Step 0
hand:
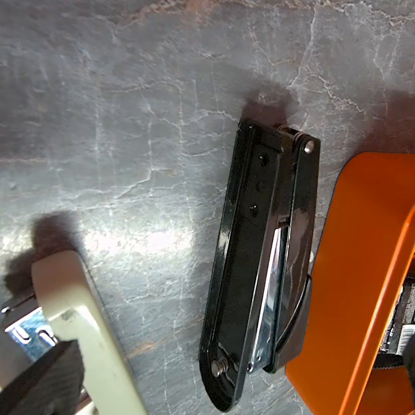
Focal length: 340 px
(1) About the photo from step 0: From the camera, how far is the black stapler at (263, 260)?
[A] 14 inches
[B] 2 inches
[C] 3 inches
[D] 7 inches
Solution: D
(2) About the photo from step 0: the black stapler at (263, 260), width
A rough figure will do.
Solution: 2 inches.
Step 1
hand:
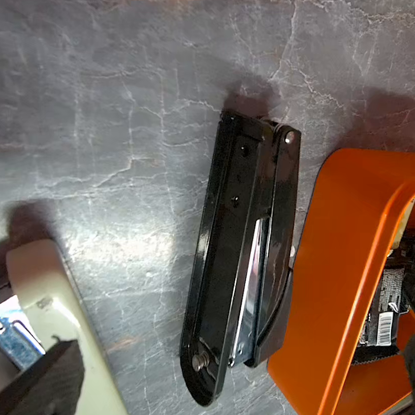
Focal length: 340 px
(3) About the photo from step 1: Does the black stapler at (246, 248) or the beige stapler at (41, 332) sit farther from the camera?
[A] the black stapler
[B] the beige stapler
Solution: A
